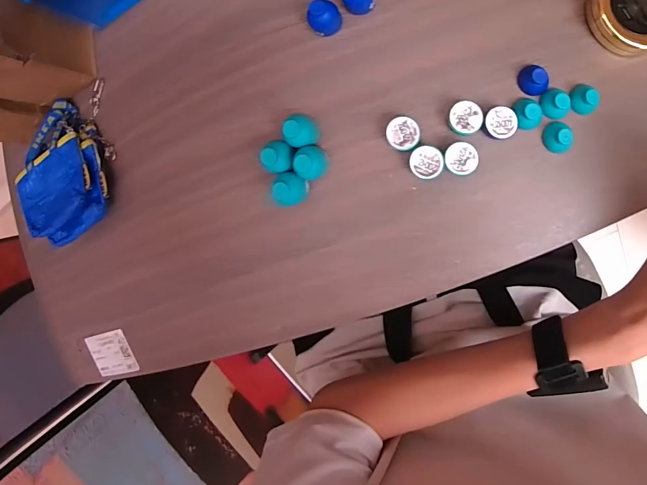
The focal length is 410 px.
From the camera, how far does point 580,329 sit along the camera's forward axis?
0.248 metres

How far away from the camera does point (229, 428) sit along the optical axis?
0.805 metres

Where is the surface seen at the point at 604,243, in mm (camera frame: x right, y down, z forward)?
(747, 25, 927)

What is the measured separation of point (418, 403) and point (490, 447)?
82mm

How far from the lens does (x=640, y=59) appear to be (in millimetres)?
248

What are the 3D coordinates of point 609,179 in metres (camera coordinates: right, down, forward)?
(0.238, -0.049, 0.284)

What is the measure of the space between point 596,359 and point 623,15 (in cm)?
27.1

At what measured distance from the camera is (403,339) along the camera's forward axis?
390 millimetres

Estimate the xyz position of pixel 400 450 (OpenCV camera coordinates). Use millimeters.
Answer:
(53, 181, 321)

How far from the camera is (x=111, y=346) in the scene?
0.429 meters

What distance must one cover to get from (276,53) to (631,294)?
34.6 cm

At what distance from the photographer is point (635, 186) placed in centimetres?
28.2

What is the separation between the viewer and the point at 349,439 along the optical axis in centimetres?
29.4

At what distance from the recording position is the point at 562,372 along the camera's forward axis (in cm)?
23.9

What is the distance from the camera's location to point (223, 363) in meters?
1.022
